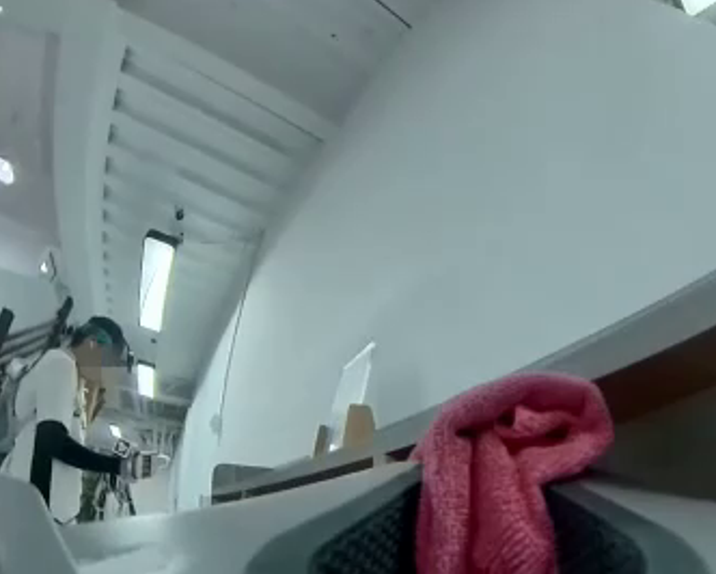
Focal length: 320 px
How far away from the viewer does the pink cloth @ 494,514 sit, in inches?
About 2.8 inches from the camera.
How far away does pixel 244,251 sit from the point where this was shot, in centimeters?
Pixel 244,251 sits about 252.4 centimeters away.
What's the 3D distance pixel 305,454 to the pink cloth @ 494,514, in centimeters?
I get 56.0 centimeters.
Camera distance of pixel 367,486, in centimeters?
8.3 centimeters from the camera.
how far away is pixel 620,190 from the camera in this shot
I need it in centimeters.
That's 20.1 centimeters.
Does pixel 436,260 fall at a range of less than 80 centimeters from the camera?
yes
